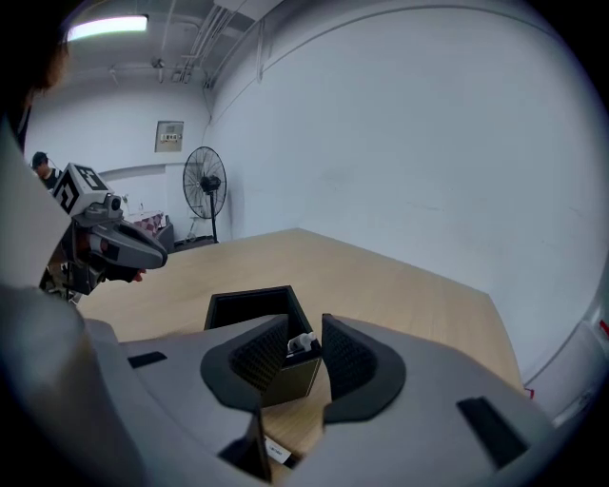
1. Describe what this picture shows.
A wide-angle view past gripper jaws shows an open dark box on a wooden table, with another gripper device to the left and a standing fan near a white wall.
2. Say the depth of pixel column 316, row 111. Reply in plain English.
The estimated depth of pixel column 316, row 111 from the camera is 0.616 m.
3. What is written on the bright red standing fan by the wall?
The fan is black, not red, and no writing is visible.
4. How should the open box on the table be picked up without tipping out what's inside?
Grip it firmly and keep it level.
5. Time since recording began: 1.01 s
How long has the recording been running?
The recording has been running for 1.01 seconds.
6. Which object, pixel column 197, row 158 or pixel column 432, row 240, has more distance to the camera? Reply in plain English.
Given pixel column 197, row 158 and pixel column 432, row 240, the farther one from the lens is pixel column 197, row 158.
7. Assess if the point at column 300, row 340 is at a larger distance from the camera than pixel column 319, row 290.
no
8. Find the real distance, not the image one, between pixel column 374, row 125 and the point at column 300, row 340. Reply in plain English.
The direct distance between pixel column 374, row 125 and the point at column 300, row 340 works out to 0.737 m.
